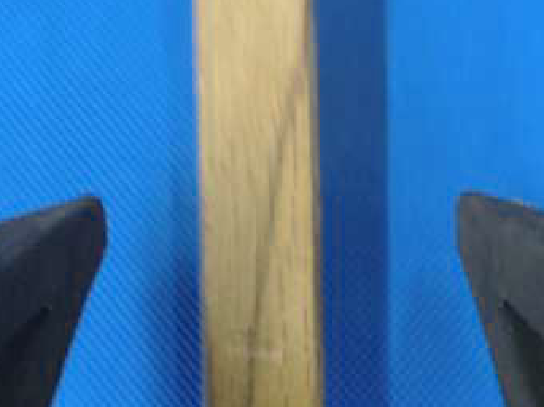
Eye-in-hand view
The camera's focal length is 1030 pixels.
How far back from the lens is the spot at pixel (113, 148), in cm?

Roughly 18 centimeters

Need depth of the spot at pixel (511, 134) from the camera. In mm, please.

Roughly 183 millimeters

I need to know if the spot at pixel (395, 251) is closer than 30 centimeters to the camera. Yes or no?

Yes

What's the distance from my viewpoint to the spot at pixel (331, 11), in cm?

Roughly 18 centimeters

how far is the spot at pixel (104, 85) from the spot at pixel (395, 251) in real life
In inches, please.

Roughly 2 inches

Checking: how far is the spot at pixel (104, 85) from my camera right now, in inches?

Roughly 7 inches

